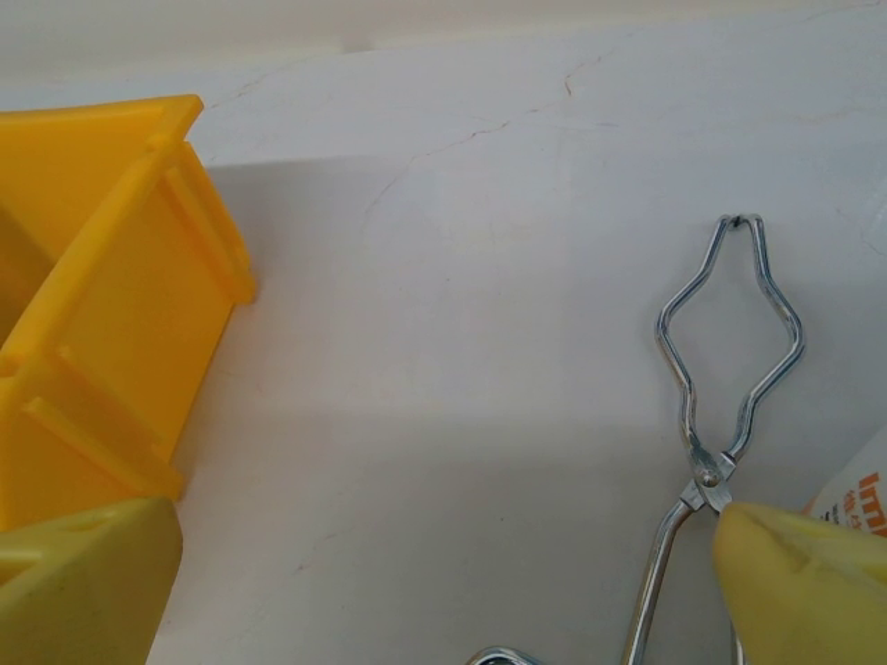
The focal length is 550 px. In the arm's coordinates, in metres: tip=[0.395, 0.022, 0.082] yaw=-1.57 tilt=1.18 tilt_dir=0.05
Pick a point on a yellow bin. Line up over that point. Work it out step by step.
Yellow bin: pixel (112, 277)
Where the gripper would land: (479, 621)
Error right in the picture ≈ -0.097 m
Error up in the picture ≈ 0.076 m
Picture right, in the arm's axes = (cos(yaw), sin(yaw)) = (cos(-1.57), sin(-1.57)) = (0.001, -1.000)
Picture up, in the arm's axes = (-sin(yaw), cos(yaw)) = (1.000, 0.001)
Move = error right × picture right + error up × picture up = -0.097 × (0.001, -1.000) + 0.076 × (1.000, 0.001) = (0.076, 0.097) m
Target = tip + move = (0.395, 0.022) + (0.076, 0.097) = (0.471, 0.119) m
Distance to move = √(0.076² + 0.097²) = 0.123 m
Lined up before the move (within 0.02 m)? 0.123 ≥ 0.02, so no
